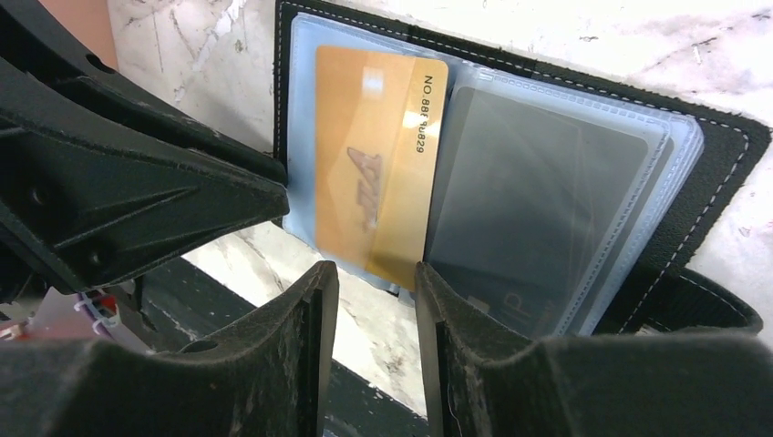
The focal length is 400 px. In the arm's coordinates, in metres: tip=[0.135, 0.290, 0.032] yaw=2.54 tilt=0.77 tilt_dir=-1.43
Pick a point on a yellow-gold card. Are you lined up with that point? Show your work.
Yellow-gold card: pixel (379, 96)
Going straight down, the gripper lands at: (389, 261)
Offset right in the image ≈ -0.001 m
Offset up in the image ≈ 0.062 m
Image right, in the arm's axes = (cos(yaw), sin(yaw)) = (cos(2.54), sin(2.54)) = (-0.824, 0.566)
Image up, in the arm's axes = (-sin(yaw), cos(yaw)) = (-0.566, -0.824)
Move = offset right × image right + offset up × image up = -0.001 × (-0.824, 0.566) + 0.062 × (-0.566, -0.824) = (-0.034, -0.052) m
Goal = tip + move = (0.135, 0.290) + (-0.034, -0.052) = (0.101, 0.238) m
Length of the move = √((-0.034)² + (-0.052)²) = 0.062 m
Lined up (within 0.02 m)? 0.062 ≥ 0.02, so no
